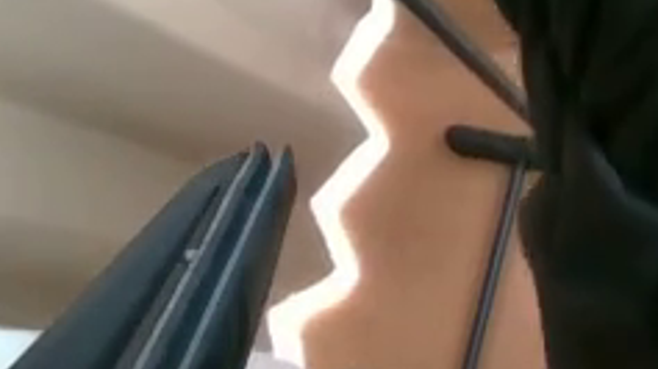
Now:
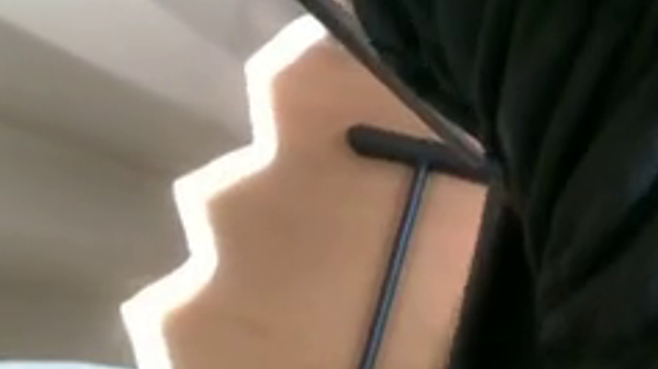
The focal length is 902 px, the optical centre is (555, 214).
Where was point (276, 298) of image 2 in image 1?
[385, 294]
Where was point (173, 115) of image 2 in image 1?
[296, 114]
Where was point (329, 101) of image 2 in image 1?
[428, 100]
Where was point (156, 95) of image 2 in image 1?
[271, 103]
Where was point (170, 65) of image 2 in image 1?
[282, 73]
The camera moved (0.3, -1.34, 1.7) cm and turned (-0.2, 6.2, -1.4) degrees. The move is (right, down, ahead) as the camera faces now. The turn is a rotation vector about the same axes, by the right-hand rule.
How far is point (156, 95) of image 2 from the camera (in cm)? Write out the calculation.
Match in image 1: (271, 103)
Lens distortion: small
Without the rotation = (271, 103) rotated by (0.2, -6.2, 1.4) degrees = (162, 87)
Shift in y = 87 - 95 = -8 px, too small to triangulate
Depth by eye: about 115.0 cm
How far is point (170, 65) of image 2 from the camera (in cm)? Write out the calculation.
Match in image 1: (282, 73)
Lens distortion: small
Without the rotation = (282, 73) rotated by (0.2, -6.2, 1.4) degrees = (175, 56)
Shift in y = 56 - 65 = -9 px, too small to triangulate
Depth by eye: about 117.3 cm
